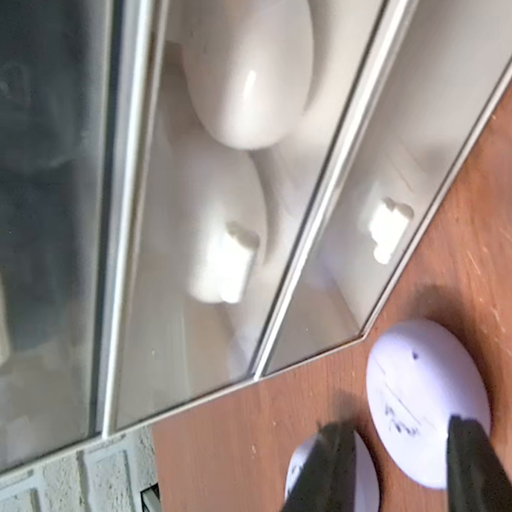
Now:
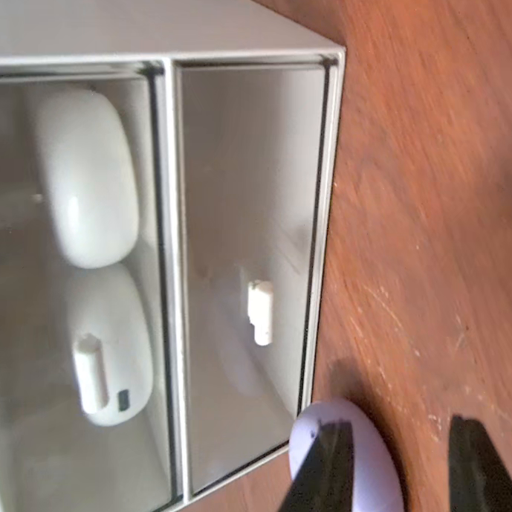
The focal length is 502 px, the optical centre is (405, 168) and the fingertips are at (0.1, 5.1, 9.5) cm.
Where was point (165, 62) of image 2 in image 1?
out of view
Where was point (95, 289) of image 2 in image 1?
[225, 169]
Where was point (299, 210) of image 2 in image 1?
[438, 133]
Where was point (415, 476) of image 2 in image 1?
[510, 416]
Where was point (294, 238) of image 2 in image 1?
[420, 158]
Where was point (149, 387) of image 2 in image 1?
[256, 276]
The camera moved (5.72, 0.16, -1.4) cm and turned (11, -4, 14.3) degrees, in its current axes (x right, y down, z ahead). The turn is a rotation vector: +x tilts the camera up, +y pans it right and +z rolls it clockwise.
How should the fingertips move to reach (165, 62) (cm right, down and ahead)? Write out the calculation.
Same point in image 1: out of view, so can't triangulate
Estimated depth ≈ 11.6 cm
Right of the camera ≈ -5.5 cm
Down from the camera ≈ -2.3 cm
Offset = (right, down, depth) - fingertips = (-5.5, -2.3, 11.6) - (0.1, 5.1, 9.5) = (-5.6, -7.4, 2.1) cm
Would closing now pinch that exact spot? no
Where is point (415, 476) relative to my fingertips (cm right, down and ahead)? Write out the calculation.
Same point in image 1: (510, 416)
Lens distortion: small
Corrected for the turn = (510, 416) rotated by (-11, 4, -14.3) degrees = (642, 512)
Parallax in x = 642 - 415 = 227 px
Pixels from centre = 642 - 405 = 237 px
Depth = (focal length · move right - pixels from centre · move ahead) / parallax = (502 · 5.72 - 237 · (-1.4)) / 227 = (2871.44 - (-331.8)) / 227 = 3203.24 / 227 = 14.1 cm
Right of the camera ≈ 0.3 cm
Down from the camera ≈ 8.1 cm
Offset = (right, down, depth) - fingertips = (0.3, 8.1, 14.1) - (0.1, 5.1, 9.5) = (0.2, 3.0, 4.6) cm
Would closing now pinch that exact spot? no
